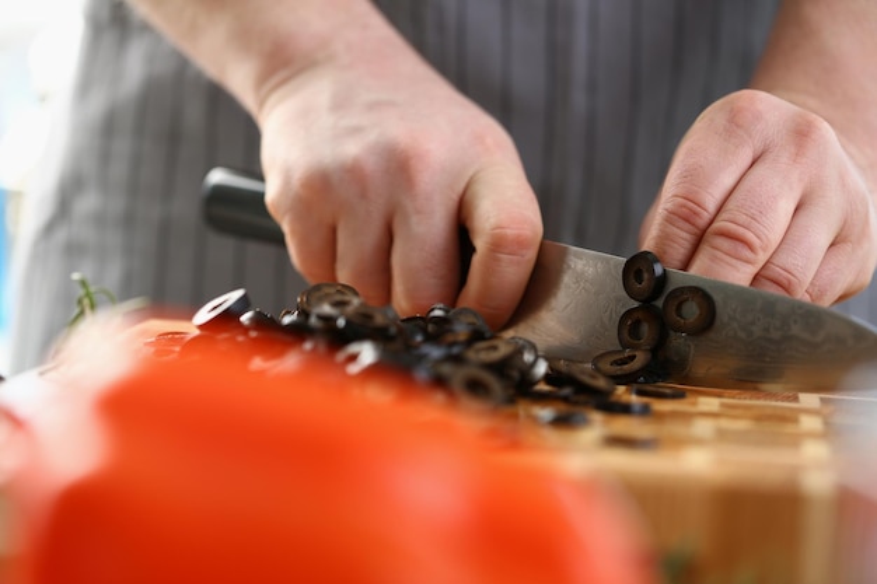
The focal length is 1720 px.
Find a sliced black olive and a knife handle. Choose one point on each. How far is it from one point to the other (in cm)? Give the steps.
Sliced black olive: at (579, 377), depth ≈ 39.9 cm
Knife handle: at (255, 220), depth ≈ 58.8 cm
Difference across the image ≈ 10.5 cm
Depth difference = 58.8 - 39.9 = 18.9 cm
Straight-line distance = √(difference across the image² + depth difference²) = √(10.5² + 18.9²) = 21.6 cm
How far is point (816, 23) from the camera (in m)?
0.590
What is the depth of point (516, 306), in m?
0.504
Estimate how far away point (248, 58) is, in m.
0.572
